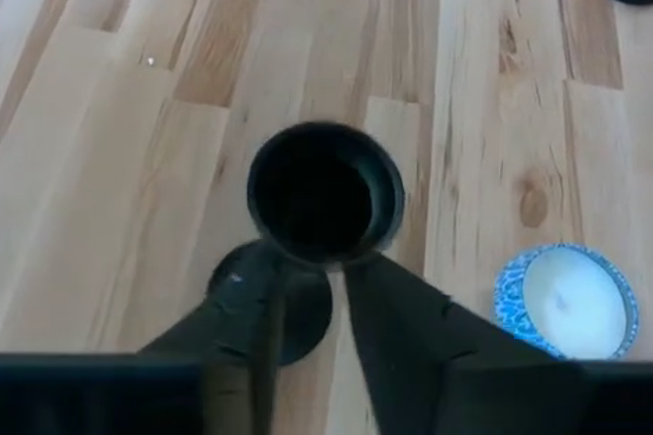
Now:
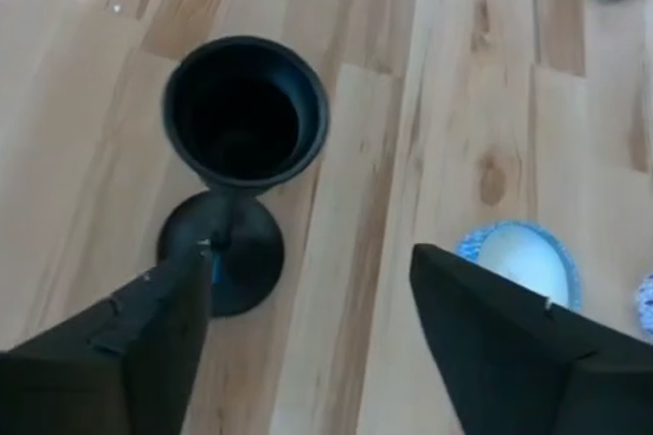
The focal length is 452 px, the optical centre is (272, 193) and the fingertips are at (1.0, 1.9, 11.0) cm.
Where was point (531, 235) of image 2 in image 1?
[579, 257]
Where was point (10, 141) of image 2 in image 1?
[58, 193]
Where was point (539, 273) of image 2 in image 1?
[592, 296]
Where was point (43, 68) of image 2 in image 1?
[85, 123]
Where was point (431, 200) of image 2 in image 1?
[469, 227]
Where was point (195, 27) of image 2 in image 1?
[224, 72]
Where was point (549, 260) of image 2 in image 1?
[601, 282]
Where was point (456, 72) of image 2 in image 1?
[485, 95]
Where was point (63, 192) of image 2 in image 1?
[108, 239]
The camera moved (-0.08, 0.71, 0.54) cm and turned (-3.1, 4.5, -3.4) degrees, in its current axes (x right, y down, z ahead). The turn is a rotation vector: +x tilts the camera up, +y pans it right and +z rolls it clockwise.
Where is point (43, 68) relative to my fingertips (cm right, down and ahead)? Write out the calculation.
Match in image 1: (85, 123)
Lens distortion: small
Corrected for the turn = (85, 123) rotated by (3.1, -4.5, 3.4) degrees = (45, 82)
Parallax in y = 82 - 68 = 14 px
Pixels from centre = 82 - 193 = -111 px
Depth = (focal length · move down - pixels from centre · move ahead) / parallax = (452 · 0.71 - (-111) · 0.54) / 14 = (320.92 - (-59.94)) / 14 = 380.86 / 14 = 27.2 cm
Right of the camera = (x - centre x) · depth / focal length = (43 - 272) · 27.2 / 452 = -13.8 cm
Down from the camera = (y - centre y) · depth / focal length = (68 - 193) · 27.2 / 452 = -7.5 cm
Offset = (right, down, depth) - fingertips = (-13.8, -7.5, 27.2) - (1.0, 1.9, 11.0) = (-14.8, -9.4, 16.2) cm
Between the fingers? no
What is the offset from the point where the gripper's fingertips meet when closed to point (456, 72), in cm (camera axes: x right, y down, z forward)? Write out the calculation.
Match in image 1: (485, 95)
Lens distortion: small
Corrected for the turn = (485, 95) rotated by (3.1, -4.5, 3.4) degrees = (451, 84)
Parallax in y = 84 - 72 = 12 px
Pixels from centre = 84 - 193 = -109 px
Depth = (focal length · move down - pixels from centre · move ahead) / parallax = (452 · 0.71 - (-109) · 0.54) / 12 = (320.92 - (-58.86)) / 12 = 379.78 / 12 = 31.6 cm
Right of the camera = (x - centre x) · depth / focal length = (456 - 272) · 31.6 / 452 = 12.9 cm
Down from the camera = (y - centre y) · depth / focal length = (72 - 193) · 31.6 / 452 = -8.5 cm
Offset = (right, down, depth) - fingertips = (12.9, -8.5, 31.6) - (1.0, 1.9, 11.0) = (11.9, -10.4, 20.6) cm
Between the fingers? no
